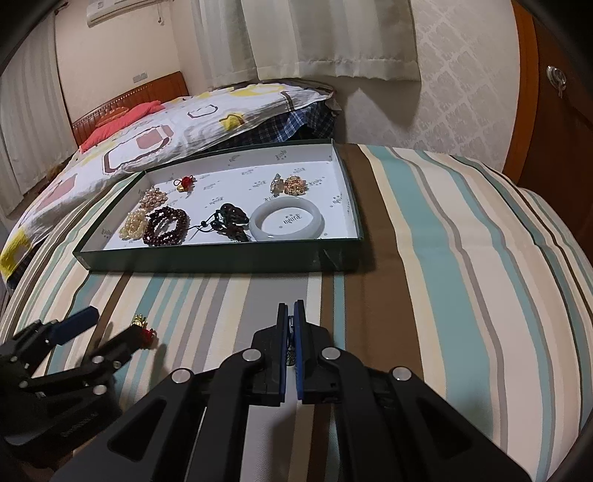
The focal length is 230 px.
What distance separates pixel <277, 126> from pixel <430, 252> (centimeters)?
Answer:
They're about 76 cm apart.
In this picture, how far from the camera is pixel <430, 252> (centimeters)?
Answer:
It's roughly 17 cm from the lens.
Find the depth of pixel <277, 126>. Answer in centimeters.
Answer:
Somewhere near 75 cm.
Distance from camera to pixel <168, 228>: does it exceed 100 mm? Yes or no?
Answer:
Yes
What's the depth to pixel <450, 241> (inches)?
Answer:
Depth: 7 in.
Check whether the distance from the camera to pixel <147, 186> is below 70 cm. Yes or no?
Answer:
Yes
